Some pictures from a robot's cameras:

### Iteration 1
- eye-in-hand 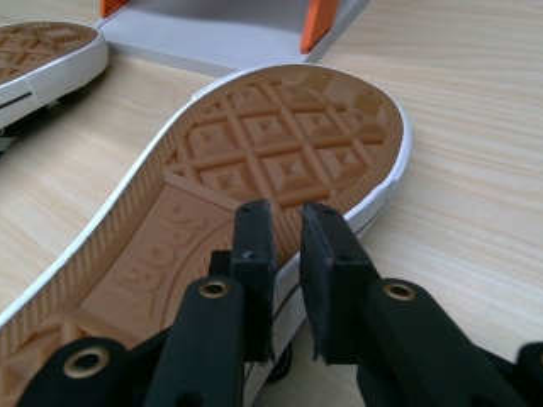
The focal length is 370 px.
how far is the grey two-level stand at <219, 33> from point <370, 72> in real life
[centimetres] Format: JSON {"value_cm": 13.1}

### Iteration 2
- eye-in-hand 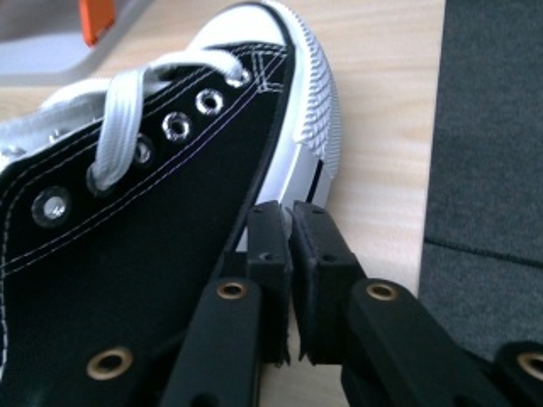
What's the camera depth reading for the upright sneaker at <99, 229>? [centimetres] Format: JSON {"value_cm": 11.0}

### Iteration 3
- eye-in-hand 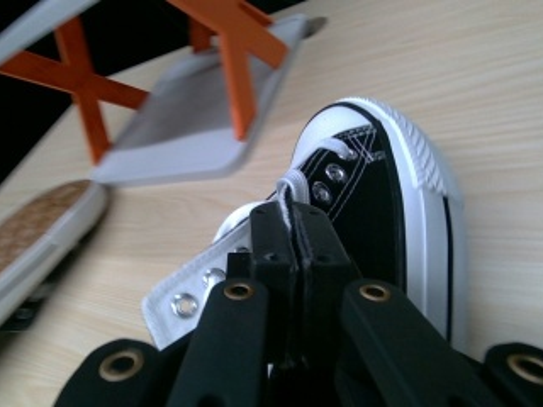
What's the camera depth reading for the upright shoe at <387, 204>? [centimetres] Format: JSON {"value_cm": 12.8}
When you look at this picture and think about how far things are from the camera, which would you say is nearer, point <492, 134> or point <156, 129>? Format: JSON {"value": "point <492, 134>"}
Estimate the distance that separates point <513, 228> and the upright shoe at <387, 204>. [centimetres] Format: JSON {"value_cm": 10.1}

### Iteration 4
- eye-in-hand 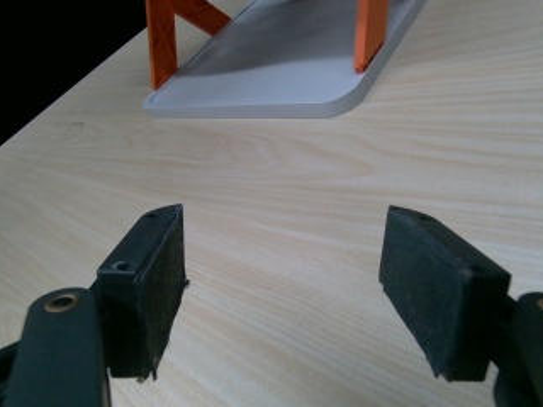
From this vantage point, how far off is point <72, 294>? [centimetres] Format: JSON {"value_cm": 6.6}
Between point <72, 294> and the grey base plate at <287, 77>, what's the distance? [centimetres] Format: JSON {"value_cm": 25.0}
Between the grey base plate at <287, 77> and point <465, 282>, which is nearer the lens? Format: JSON {"value": "point <465, 282>"}
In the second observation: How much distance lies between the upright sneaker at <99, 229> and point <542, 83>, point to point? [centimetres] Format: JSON {"value_cm": 124.6}
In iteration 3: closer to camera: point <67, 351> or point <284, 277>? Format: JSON {"value": "point <284, 277>"}
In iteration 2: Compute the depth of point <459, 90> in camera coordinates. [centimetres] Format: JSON {"value_cm": 107.7}
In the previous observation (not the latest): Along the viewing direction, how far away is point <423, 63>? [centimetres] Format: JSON {"value_cm": 30.0}
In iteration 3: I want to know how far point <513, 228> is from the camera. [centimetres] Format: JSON {"value_cm": 18.9}
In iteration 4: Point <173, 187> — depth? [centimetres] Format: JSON {"value_cm": 26.4}
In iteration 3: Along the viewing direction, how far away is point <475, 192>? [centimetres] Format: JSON {"value_cm": 21.0}
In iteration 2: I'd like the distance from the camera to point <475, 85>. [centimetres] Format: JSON {"value_cm": 107.5}
